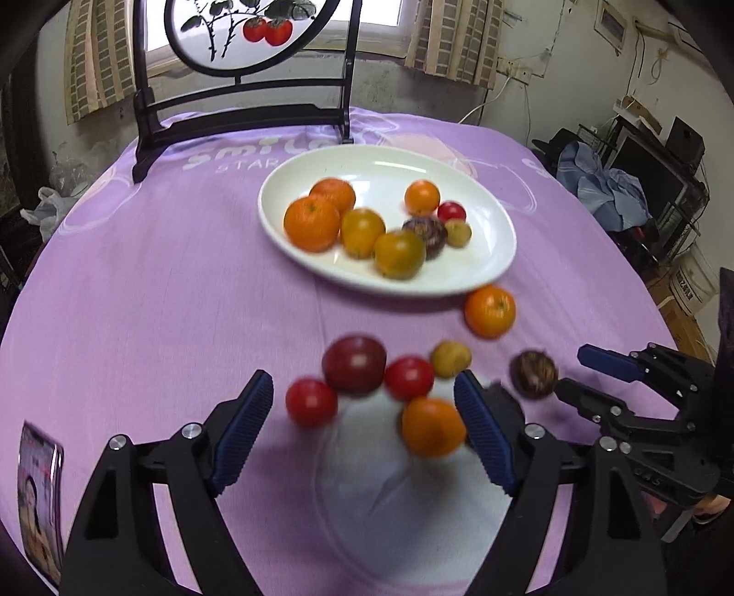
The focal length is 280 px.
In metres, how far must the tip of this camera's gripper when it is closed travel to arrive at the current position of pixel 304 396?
0.04

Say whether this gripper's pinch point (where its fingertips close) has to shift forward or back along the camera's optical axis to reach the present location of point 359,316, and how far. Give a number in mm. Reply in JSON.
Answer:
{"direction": "forward", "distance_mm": 79}

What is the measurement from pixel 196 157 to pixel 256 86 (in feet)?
0.47

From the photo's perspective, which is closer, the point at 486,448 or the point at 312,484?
the point at 486,448

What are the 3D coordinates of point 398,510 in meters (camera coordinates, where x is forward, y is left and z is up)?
(0.130, -0.021, -0.121)

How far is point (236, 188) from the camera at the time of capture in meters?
0.29

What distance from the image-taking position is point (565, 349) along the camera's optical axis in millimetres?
212

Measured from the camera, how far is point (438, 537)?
0.392ft

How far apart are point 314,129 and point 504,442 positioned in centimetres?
50.2

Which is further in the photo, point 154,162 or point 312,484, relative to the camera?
point 154,162

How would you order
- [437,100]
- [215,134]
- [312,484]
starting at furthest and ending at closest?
1. [437,100]
2. [215,134]
3. [312,484]

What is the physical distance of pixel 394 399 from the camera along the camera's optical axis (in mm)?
175

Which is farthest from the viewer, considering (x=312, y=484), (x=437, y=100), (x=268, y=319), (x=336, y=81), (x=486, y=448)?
(x=437, y=100)

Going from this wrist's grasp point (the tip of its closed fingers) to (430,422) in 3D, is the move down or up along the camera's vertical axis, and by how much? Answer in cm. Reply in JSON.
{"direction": "down", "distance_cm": 3.1}

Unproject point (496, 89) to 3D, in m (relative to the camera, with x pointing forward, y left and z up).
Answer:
(0.834, -0.561, 0.892)

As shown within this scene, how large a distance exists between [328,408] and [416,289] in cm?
9.3

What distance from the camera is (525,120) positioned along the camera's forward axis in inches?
37.28

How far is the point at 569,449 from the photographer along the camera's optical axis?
6.2cm

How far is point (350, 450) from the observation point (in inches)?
5.96

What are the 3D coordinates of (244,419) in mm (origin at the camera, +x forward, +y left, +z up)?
(83, 40, -39)

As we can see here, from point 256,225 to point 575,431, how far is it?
0.35m

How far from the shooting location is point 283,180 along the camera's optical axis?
272mm

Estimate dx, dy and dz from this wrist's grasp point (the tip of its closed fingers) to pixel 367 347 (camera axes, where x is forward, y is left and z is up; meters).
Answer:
(0.027, -0.003, 0.009)

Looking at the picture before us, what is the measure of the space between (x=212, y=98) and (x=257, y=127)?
698mm

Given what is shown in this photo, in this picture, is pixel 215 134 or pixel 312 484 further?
pixel 215 134

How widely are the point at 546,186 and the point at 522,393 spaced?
0.42 m

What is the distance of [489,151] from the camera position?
0.45m
